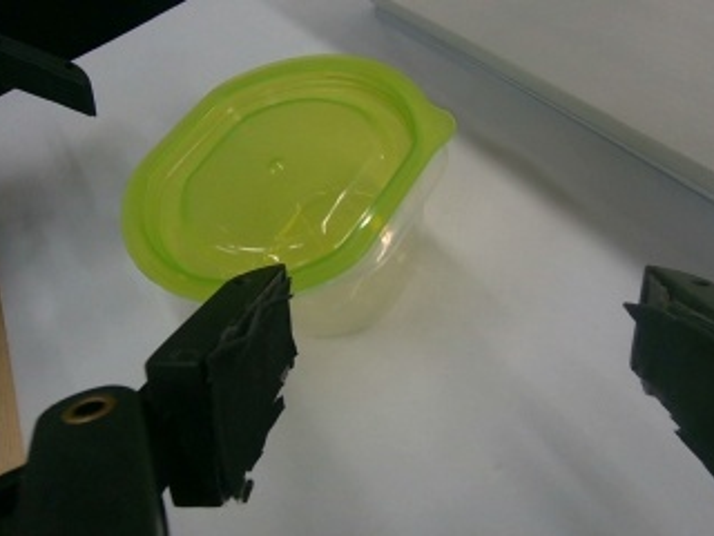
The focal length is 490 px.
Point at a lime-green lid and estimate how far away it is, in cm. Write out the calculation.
Pixel: (273, 184)
Edge pixels: (171, 289), (392, 68)
Size in the image = sqrt((392 - 171)^2 + (289 - 68)^2) = 313 px
Physical size ≈ 10.2 cm
Depth = focal length * physical size / size in the image = 490 * 10.2 / 313 = 16.0 cm
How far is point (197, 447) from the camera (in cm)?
6.5
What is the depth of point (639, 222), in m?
0.188
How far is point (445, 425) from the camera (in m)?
0.164
